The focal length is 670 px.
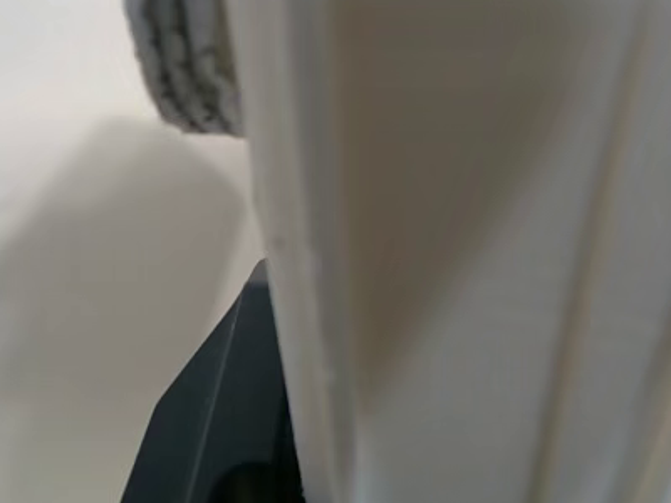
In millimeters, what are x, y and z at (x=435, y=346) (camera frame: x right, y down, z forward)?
(8, 8, 56)

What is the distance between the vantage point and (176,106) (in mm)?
63

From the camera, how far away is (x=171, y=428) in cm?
6.4

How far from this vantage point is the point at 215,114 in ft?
0.205

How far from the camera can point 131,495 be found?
60mm

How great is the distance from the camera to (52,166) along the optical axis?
0.881 feet

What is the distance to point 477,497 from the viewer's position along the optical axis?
0.058 metres

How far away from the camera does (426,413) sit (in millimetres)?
56

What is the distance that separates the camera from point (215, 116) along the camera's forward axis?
63 mm

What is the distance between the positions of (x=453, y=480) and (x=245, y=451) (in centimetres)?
1.9

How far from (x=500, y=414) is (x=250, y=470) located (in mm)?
23

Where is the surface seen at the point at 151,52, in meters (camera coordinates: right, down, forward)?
(-0.016, -0.018, 0.060)

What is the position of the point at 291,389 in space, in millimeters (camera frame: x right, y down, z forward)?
(-4, 12, 57)

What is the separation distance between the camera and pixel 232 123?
0.206 feet
